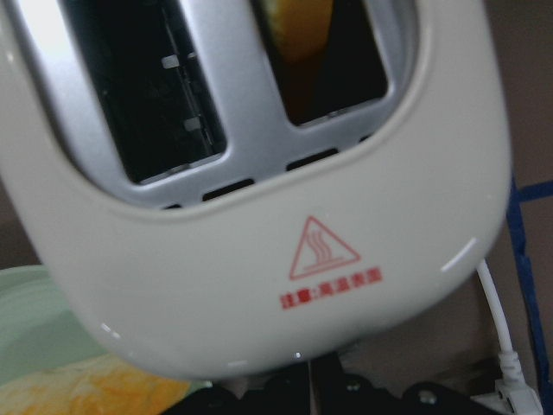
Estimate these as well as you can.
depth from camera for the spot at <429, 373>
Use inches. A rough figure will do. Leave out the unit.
10
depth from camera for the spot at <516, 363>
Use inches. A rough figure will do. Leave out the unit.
10
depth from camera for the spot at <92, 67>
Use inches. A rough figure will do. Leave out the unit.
4
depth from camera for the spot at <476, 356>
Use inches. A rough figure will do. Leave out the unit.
10
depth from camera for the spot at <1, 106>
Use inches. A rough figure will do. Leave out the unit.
4
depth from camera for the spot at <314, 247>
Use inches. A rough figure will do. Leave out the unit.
4
